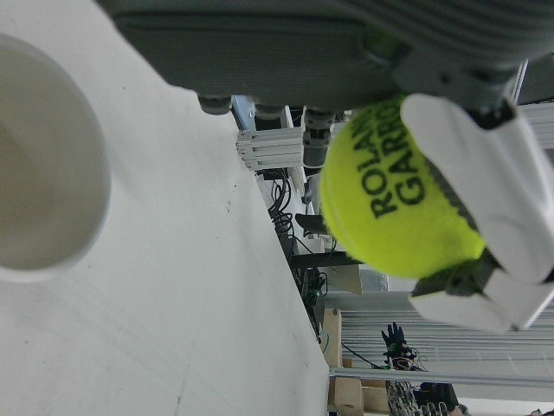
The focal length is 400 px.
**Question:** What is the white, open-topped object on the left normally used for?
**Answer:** Holding drinks

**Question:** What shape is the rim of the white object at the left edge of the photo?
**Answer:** Its rim is round.

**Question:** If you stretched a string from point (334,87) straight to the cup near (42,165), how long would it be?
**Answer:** 211 millimeters

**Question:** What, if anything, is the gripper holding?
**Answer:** The gripper is holding a yellow-green tennis ball.

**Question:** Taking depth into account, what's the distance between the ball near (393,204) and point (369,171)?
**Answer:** 13 millimeters

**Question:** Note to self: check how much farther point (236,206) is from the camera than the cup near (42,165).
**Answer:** 410 millimeters

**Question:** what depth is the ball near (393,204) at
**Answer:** 124 millimeters

